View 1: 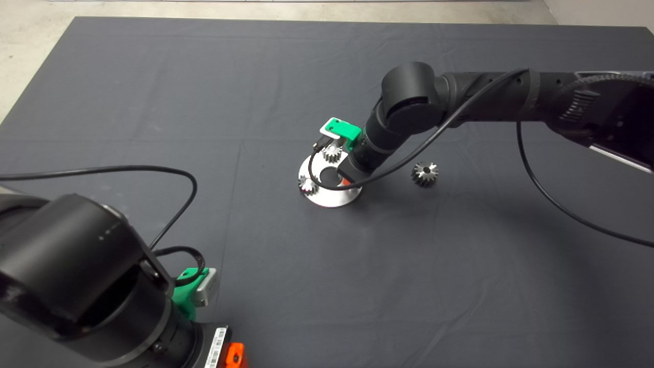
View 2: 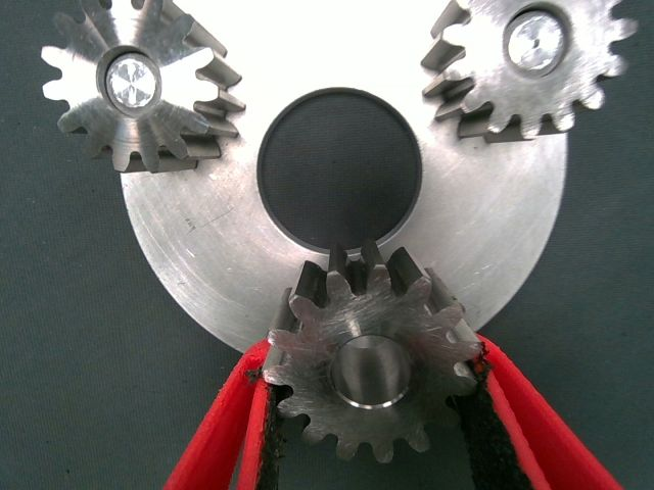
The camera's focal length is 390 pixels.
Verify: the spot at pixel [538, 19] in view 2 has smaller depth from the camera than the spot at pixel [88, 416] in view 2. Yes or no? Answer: yes
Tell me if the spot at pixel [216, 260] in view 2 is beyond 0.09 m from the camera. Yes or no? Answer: yes
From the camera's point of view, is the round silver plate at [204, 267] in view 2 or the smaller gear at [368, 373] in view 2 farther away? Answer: round silver plate
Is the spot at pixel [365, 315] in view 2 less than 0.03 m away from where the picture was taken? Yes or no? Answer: no
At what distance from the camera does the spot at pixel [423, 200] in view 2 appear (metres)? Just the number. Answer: 0.12
